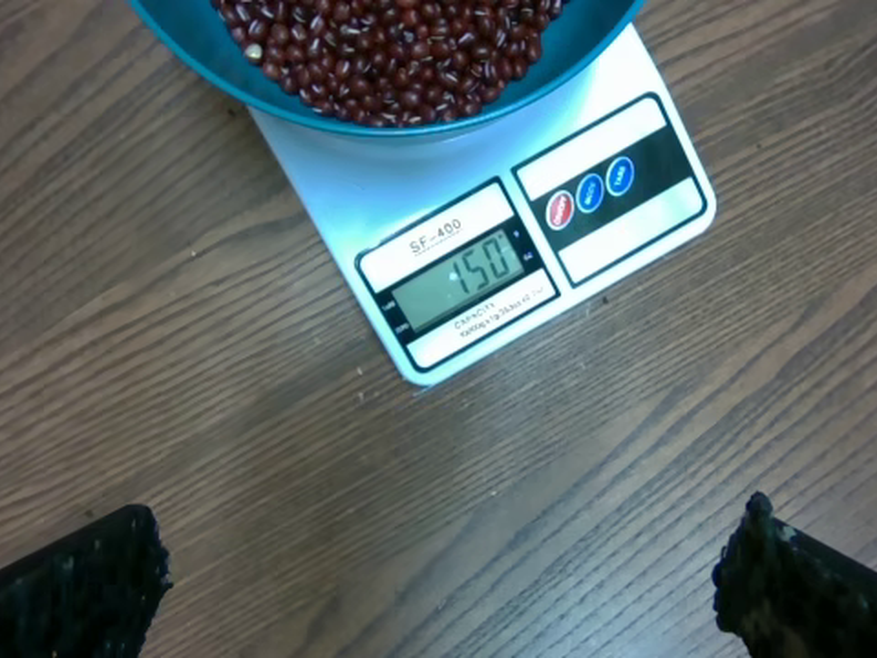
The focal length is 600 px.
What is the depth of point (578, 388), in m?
0.26
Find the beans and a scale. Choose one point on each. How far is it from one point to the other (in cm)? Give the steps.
Beans: at (399, 37), depth ≈ 20.1 cm
Scale: at (636, 127), depth ≈ 24.1 cm
Gap across the image ≈ 9.4 cm
Depth gap = 24.1 - 20.1 = 4.0 cm
Total distance = √(gap across the image² + depth gap²) = √(9.4² + 4.0²) = 10.2 cm
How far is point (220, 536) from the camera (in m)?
0.26
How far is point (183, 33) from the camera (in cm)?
16.8
